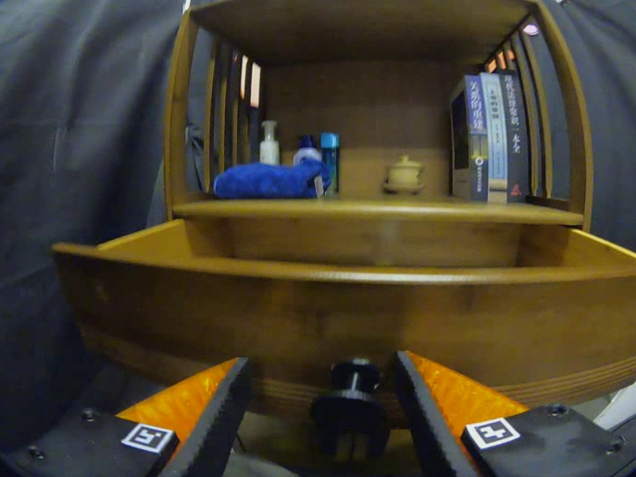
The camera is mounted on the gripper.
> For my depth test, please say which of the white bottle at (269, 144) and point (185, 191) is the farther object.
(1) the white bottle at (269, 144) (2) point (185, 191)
(1) the white bottle at (269, 144)
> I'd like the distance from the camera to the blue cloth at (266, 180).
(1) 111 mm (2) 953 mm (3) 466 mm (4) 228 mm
(3) 466 mm
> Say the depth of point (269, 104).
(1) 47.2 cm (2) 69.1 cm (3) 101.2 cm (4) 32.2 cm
(2) 69.1 cm
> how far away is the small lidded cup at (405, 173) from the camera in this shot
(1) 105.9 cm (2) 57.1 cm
(2) 57.1 cm
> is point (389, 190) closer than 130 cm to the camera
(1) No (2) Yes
(2) Yes
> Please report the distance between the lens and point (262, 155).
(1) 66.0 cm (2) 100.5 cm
(1) 66.0 cm
